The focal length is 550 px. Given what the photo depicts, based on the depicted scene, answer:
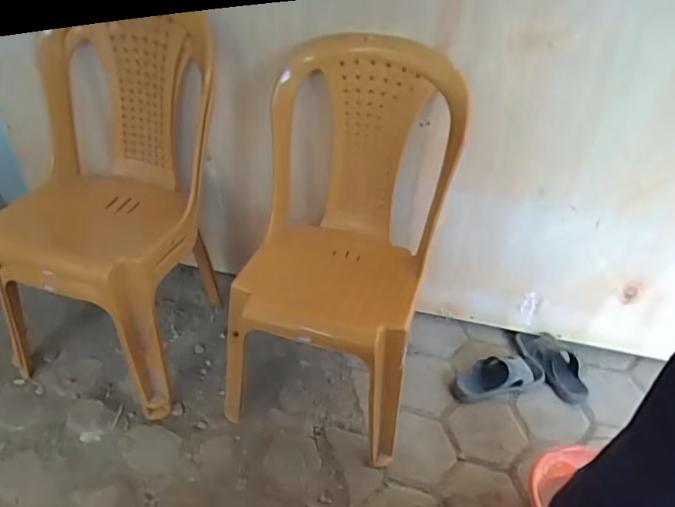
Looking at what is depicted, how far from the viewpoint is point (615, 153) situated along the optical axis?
3.718 ft

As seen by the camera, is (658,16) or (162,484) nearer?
(658,16)

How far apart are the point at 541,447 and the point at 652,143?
30.85 inches

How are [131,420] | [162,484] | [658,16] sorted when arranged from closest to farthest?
[658,16], [162,484], [131,420]

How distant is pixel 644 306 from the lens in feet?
4.743

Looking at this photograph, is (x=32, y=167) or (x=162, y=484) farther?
(x=32, y=167)

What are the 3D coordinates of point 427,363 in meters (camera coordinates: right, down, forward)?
(0.255, 0.309, 1.544)

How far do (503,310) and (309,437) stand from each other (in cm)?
66.4

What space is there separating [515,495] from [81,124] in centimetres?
139.0

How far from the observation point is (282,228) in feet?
4.068

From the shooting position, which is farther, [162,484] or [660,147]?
[162,484]

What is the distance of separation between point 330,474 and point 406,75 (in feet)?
3.027

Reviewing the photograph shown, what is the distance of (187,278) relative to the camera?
1710 millimetres

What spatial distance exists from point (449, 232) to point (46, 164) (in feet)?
3.430

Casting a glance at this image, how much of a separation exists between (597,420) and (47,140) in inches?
62.22

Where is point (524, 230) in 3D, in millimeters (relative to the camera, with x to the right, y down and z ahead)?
(455, -56, 1332)

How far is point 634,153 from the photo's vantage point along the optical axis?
1124mm

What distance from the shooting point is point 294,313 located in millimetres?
1230

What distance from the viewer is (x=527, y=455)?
1354 mm

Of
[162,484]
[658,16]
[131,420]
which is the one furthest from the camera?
[131,420]

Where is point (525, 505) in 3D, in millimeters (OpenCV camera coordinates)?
(431, 576, 1253)

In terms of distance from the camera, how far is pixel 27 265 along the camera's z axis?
3.876ft

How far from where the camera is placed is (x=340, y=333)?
1143mm
